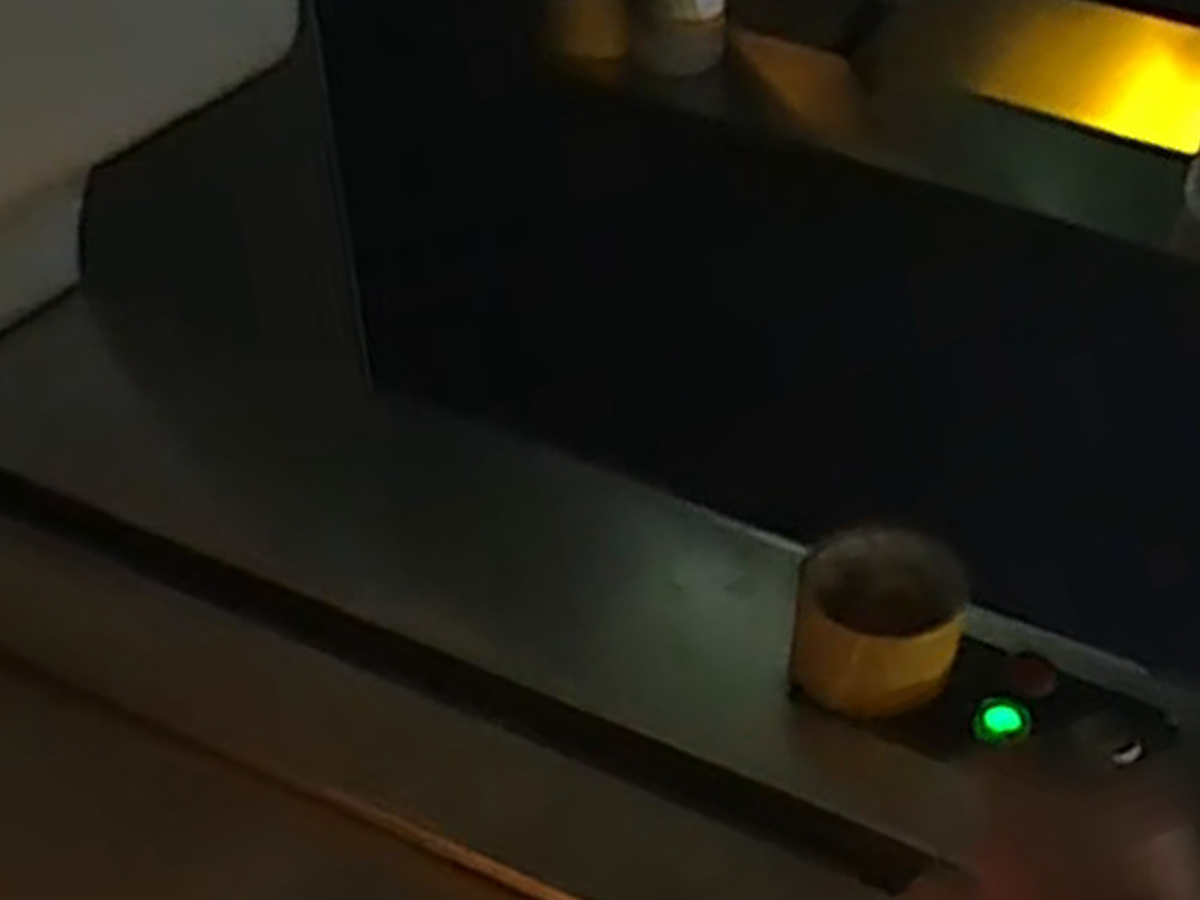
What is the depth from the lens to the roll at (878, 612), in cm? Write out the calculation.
Edges: (878, 524), (878, 720)
Real size across the view ≈ 9.9 cm
Size in the image = 720 - 524 = 196 px
Focal length ≈ 1520 px
Distance = focal length × real size / size in the image = 1520 × 9.9 / 196 = 76.8 cm
